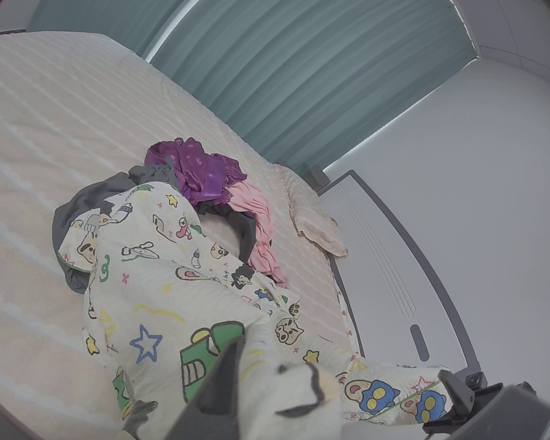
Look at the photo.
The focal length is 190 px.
| depth order the spot at x=388, y=201 vs the spot at x=295, y=225 - farther | spot at x=388, y=201 |
| depth to the spot at x=303, y=107 (centimetres) | 147 |
| the spot at x=374, y=89 range from camera (centimetres) | 138 |
